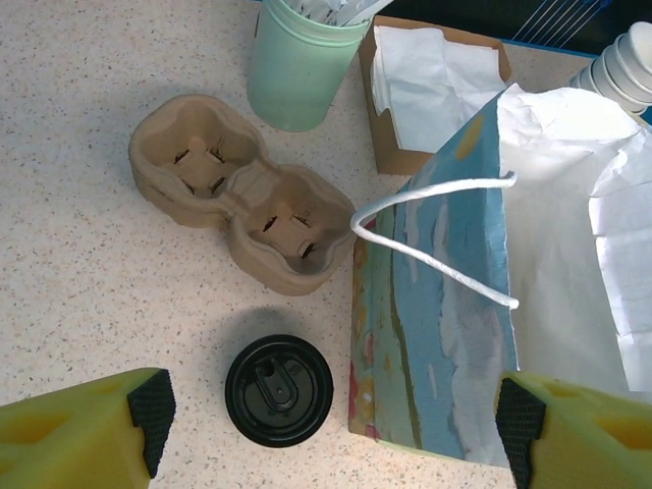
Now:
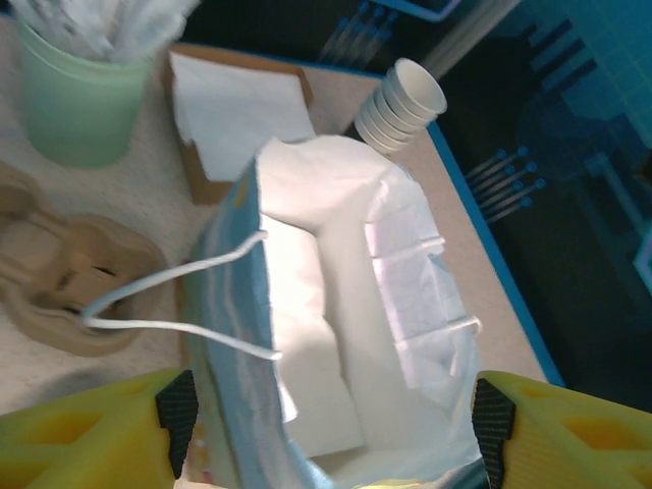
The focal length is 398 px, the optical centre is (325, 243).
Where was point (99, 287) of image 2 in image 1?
[295, 234]
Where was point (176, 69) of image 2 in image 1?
[379, 40]
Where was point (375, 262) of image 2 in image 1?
[599, 241]
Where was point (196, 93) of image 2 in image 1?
[395, 63]
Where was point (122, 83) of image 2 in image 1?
[341, 45]
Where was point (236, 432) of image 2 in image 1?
[424, 388]
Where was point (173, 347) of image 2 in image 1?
[347, 304]
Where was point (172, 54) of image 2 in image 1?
[376, 26]
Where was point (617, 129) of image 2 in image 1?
out of view
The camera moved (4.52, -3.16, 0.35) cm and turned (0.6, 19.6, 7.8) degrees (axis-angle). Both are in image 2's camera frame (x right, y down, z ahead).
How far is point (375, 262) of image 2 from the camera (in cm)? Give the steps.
In image 1: (599, 241)
Lens distortion: small
Corrected for the turn = (599, 241) rotated by (-0.6, -19.6, -7.8) degrees = (430, 222)
Disparity in x = 430 - 375 = 55 px
Pixels from centre = 430 - 325 = 105 px
Depth = (focal length · move right - pixels from centre · move ahead) / disparity = (398 · 4.52 - 105 · 0.35) / 55 = (1798.96 - 36.75) / 55 = 1762.21 / 55 = 32.0 cm
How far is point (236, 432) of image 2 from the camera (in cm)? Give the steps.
In image 1: (424, 388)
Lens distortion: small
Corrected for the turn = (424, 388) rotated by (-0.6, -19.6, -7.8) degrees = (305, 383)
Disparity in x = 305 - 236 = 69 px
Pixels from centre = 305 - 325 = -20 px
Depth = (focal length · move right - pixels from centre · move ahead) / disparity = (398 · 4.52 - (-20) · 0.35) / 69 = (1798.96 - (-7)) / 69 = 1805.96 / 69 = 26.2 cm
